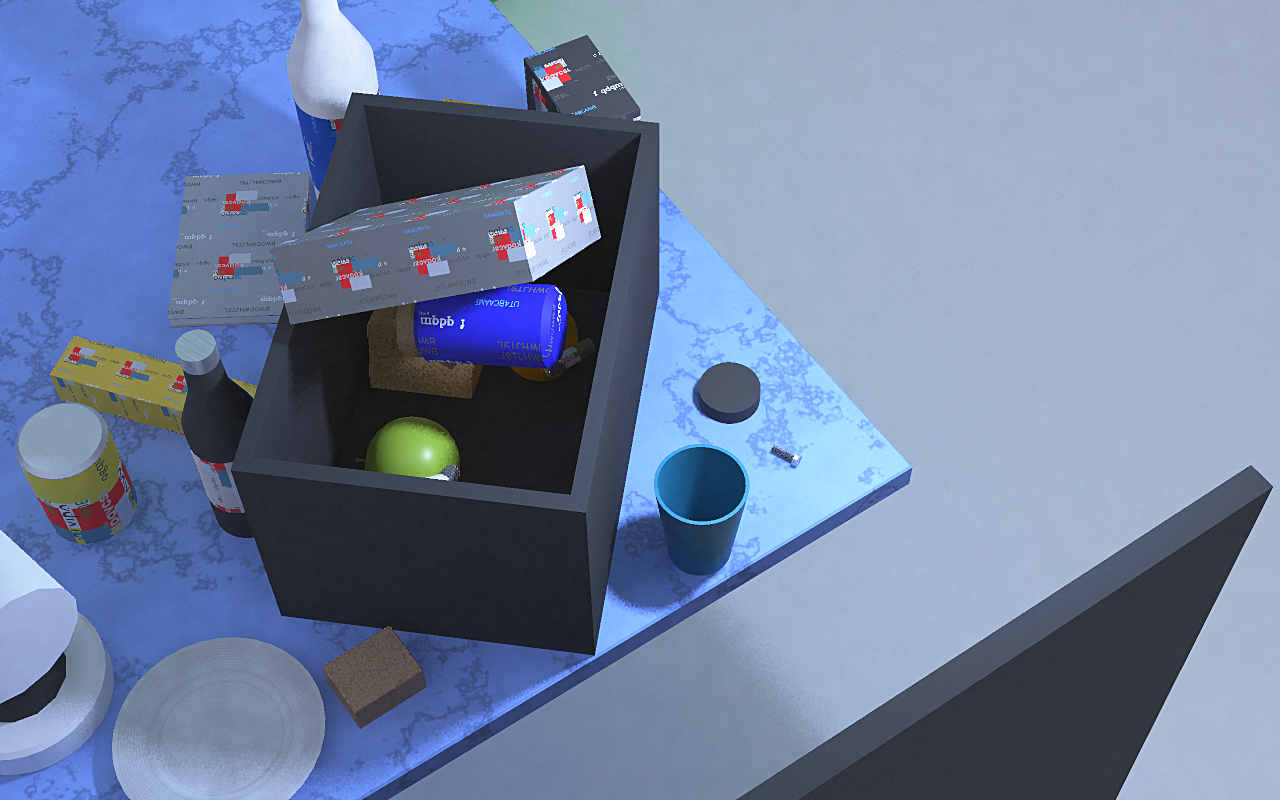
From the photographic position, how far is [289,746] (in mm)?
1451

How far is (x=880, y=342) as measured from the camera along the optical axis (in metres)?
2.675

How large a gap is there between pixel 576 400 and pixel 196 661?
1.296 feet

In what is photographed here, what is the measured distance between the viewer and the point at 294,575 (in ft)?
4.806

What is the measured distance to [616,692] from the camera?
236.2 centimetres

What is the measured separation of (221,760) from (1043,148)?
1.848m

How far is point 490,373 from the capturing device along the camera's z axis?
1661 millimetres

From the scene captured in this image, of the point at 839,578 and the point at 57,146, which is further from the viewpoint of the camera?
the point at 839,578

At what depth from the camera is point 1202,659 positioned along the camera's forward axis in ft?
7.814

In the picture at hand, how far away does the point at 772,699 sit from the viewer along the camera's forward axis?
2355mm

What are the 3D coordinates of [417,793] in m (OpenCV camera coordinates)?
(-0.273, 0.483, 2.287)

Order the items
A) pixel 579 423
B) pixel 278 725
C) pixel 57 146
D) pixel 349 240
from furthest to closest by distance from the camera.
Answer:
1. pixel 57 146
2. pixel 579 423
3. pixel 278 725
4. pixel 349 240

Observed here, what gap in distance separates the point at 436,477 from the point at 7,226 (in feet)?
1.827

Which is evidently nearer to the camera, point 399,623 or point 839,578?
point 399,623

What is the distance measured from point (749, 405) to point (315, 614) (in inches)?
16.18

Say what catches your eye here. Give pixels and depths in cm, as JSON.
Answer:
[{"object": "jar", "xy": [487, 327], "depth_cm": 144.1}, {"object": "battery", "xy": [571, 357], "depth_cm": 160.2}]

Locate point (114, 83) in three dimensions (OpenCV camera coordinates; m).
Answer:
(-0.528, -0.318, 1.875)

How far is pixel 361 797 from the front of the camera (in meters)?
1.436
